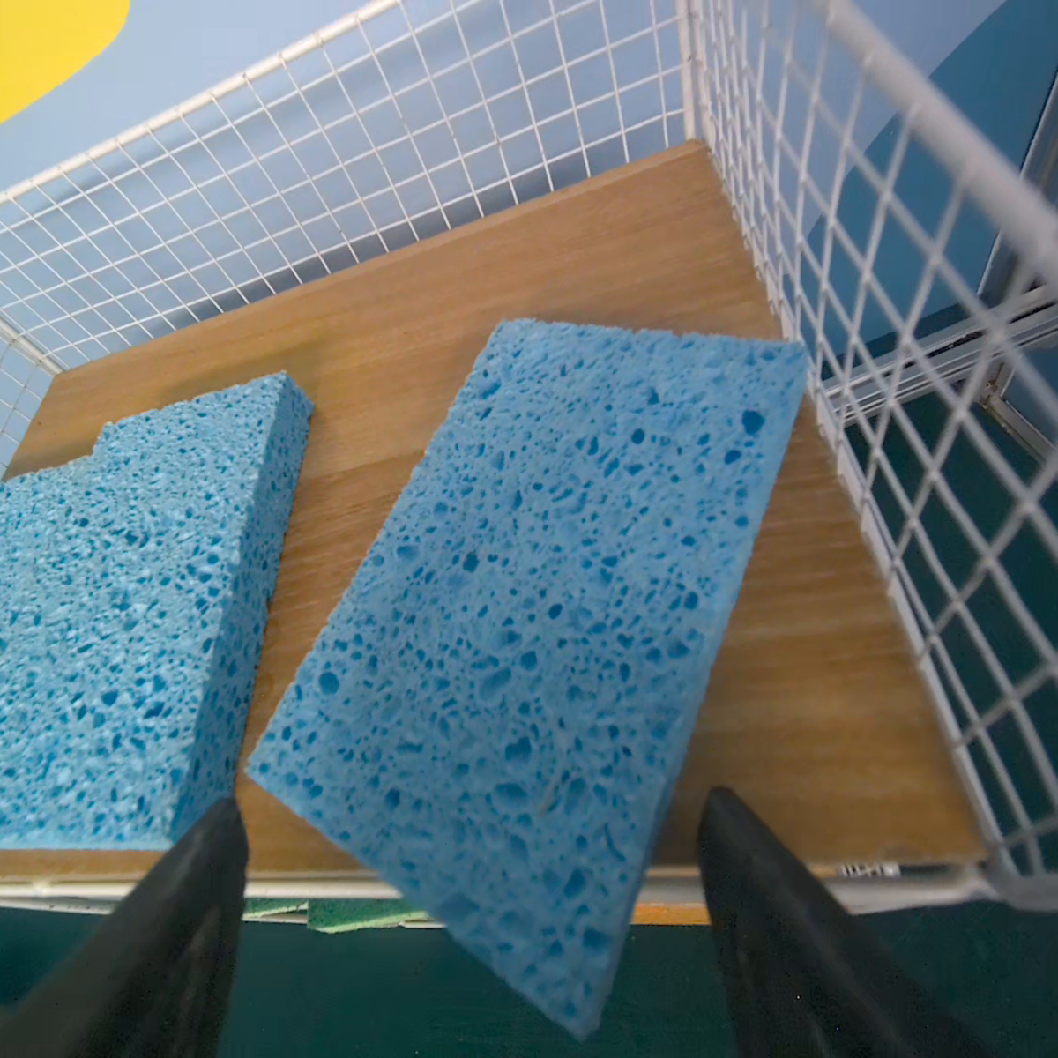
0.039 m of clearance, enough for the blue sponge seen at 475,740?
No
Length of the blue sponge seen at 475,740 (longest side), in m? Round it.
0.12 m
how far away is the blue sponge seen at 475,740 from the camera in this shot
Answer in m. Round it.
0.11 m
